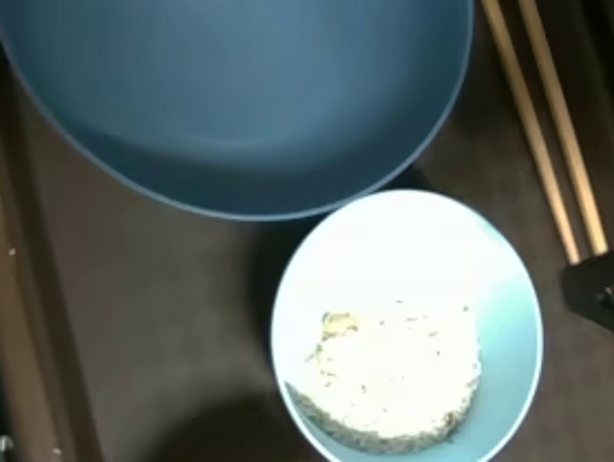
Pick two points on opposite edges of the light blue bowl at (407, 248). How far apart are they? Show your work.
True size ≈ 11.6 cm
Opposite edges: (282, 389), (531, 287)
Size in the image = √((531 - 282)² + (389 - 287)²) = 269 px
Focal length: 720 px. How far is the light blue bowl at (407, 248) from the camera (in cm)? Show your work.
Depth = focal length × true size / size in the image = 720 × 11.6 / 269 = 31.0 cm
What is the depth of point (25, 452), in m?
0.29
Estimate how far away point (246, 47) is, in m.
0.34
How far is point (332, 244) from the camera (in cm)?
30.9
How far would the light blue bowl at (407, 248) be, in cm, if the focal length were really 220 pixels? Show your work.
Depth = focal length × true size / size in the image = 220 × 11.6 / 269 = 9.5 cm
